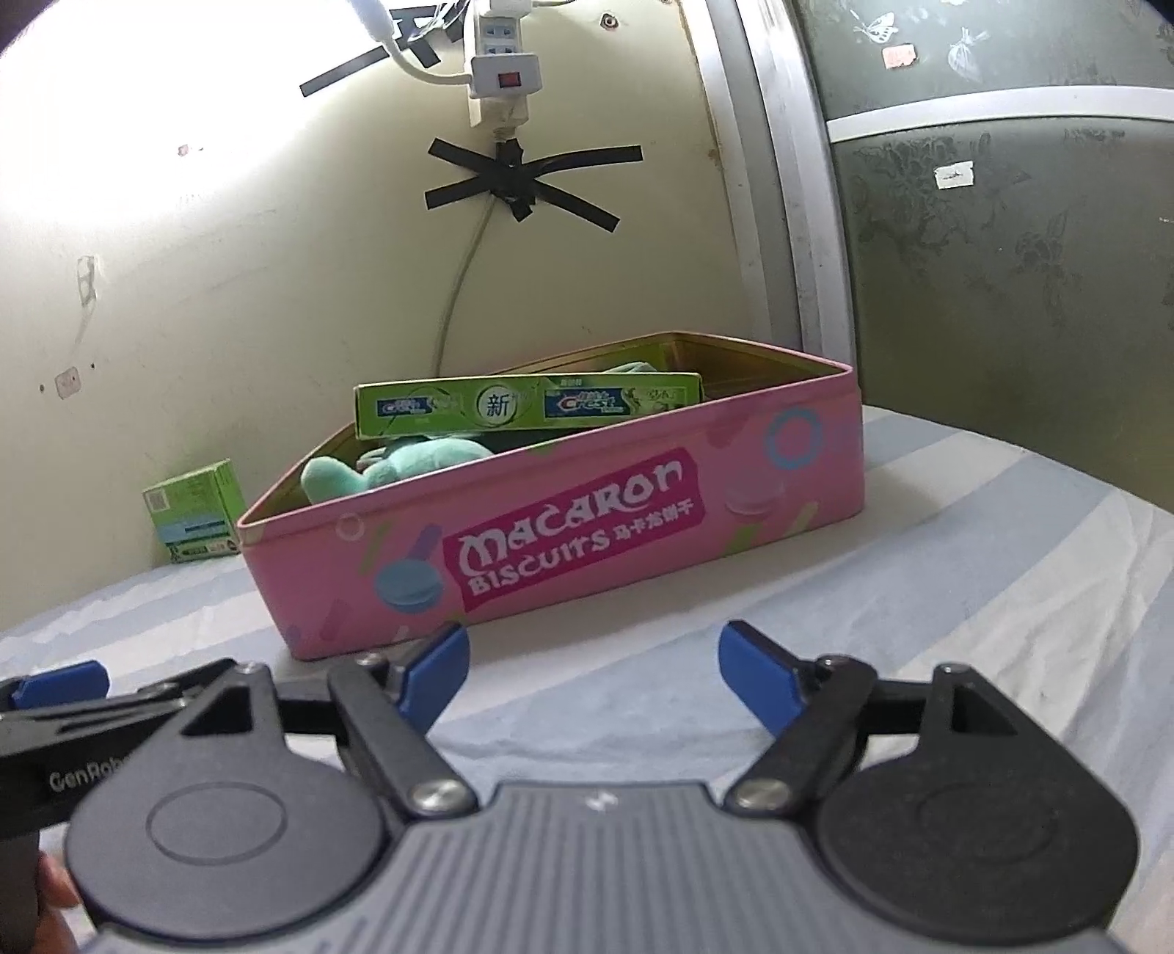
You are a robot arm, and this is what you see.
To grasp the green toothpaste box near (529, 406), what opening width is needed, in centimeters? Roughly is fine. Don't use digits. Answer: three centimetres
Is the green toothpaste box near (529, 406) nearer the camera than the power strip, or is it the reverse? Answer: the green toothpaste box
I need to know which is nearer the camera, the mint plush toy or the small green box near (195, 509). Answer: the mint plush toy
